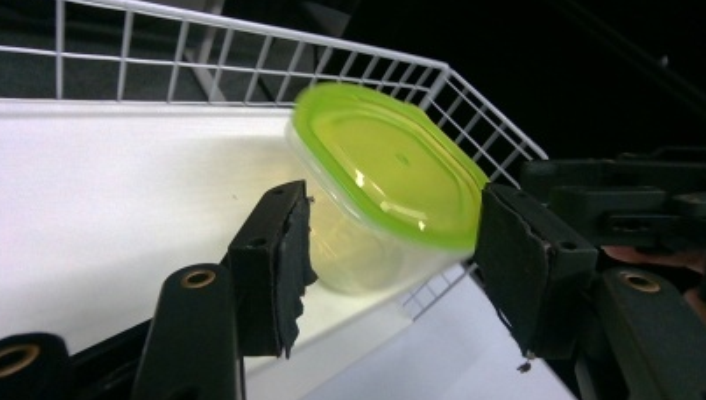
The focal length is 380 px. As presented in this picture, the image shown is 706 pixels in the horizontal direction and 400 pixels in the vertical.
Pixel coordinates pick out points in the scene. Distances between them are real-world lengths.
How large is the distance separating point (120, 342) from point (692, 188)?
239mm

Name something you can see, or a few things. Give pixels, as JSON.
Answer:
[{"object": "tub", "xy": [386, 176]}]

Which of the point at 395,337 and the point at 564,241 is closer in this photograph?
the point at 564,241

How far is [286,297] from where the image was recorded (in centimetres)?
8.3

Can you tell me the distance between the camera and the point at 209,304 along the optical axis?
64 millimetres

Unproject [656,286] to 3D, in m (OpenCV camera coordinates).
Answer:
(0.053, 0.015, 0.065)

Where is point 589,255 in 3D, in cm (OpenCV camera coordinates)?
(4.5, 1.0, 7.1)

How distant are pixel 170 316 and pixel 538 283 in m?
0.07

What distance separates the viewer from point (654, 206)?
0.528ft

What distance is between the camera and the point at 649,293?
6.4cm

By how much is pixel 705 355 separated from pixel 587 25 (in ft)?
3.01

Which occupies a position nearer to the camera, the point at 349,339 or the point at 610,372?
the point at 610,372

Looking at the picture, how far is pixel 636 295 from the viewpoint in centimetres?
6.3

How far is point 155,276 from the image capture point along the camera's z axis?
152 millimetres

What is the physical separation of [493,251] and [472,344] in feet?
1.44

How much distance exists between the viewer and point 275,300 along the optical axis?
7.7 cm

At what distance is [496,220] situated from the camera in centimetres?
9.5

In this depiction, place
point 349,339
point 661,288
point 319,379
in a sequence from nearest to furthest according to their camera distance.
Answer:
point 661,288, point 319,379, point 349,339
